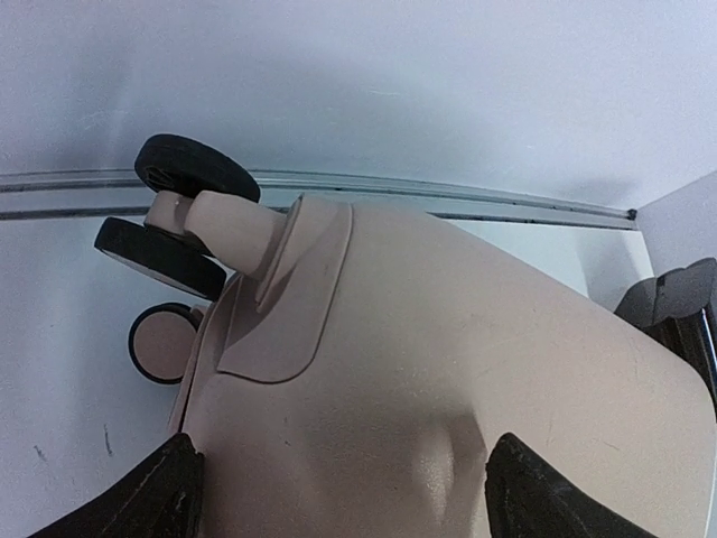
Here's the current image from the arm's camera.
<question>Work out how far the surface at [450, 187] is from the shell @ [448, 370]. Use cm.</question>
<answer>39.9</answer>
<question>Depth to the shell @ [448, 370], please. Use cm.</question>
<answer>10.4</answer>
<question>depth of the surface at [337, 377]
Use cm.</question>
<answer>9.5</answer>
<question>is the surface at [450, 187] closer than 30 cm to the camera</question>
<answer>No.</answer>
